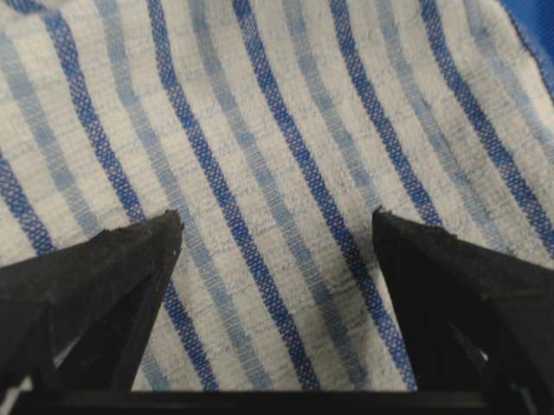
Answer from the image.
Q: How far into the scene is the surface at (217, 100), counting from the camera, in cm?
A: It's 18.4 cm away.
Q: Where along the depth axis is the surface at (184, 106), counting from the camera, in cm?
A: About 18.2 cm from the camera.
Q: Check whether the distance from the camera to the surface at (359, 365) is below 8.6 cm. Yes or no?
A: No
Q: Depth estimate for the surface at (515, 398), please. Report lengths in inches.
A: Approximately 3.3 in.
